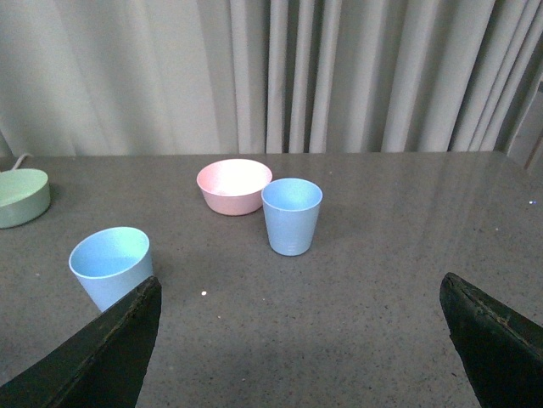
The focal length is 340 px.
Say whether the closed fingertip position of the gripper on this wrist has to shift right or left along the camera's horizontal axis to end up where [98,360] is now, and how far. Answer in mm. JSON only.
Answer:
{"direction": "left", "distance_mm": 43}

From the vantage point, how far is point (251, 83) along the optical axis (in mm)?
622

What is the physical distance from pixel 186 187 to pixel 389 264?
0.366 m

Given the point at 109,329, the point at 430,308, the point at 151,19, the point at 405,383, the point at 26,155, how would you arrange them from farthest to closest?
the point at 26,155 → the point at 151,19 → the point at 430,308 → the point at 405,383 → the point at 109,329

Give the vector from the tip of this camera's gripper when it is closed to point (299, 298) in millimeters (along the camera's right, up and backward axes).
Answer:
(23, -81, -288)

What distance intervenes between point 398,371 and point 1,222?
562 mm

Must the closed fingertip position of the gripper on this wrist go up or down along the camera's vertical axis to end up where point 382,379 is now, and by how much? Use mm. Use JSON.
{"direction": "down", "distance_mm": 134}

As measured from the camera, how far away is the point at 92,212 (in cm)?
54.0

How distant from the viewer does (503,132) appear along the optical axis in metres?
0.703

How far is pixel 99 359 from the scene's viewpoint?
6.9 centimetres

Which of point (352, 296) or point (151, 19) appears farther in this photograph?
point (151, 19)

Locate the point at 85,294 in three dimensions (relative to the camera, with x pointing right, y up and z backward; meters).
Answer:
(-0.220, -0.102, -0.396)

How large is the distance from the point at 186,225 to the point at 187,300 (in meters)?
0.150

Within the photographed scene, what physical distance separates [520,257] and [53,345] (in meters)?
0.569

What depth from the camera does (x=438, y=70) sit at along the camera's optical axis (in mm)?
642

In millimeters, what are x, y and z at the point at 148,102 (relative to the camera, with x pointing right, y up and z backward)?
(-246, 210, -670)

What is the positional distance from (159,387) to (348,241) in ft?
0.965

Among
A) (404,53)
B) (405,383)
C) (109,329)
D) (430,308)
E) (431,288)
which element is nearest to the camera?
(109,329)

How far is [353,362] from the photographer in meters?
0.321

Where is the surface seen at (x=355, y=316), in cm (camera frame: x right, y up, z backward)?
(9.1, -11.8, -36.6)

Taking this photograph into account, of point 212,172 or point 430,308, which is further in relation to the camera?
point 212,172

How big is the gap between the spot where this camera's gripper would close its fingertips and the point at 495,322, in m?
0.050

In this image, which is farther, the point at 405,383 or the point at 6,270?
the point at 6,270

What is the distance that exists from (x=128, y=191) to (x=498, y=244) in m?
0.589

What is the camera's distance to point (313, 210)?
407mm

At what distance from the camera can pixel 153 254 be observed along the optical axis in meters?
0.453

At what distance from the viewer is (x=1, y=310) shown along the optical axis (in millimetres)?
376
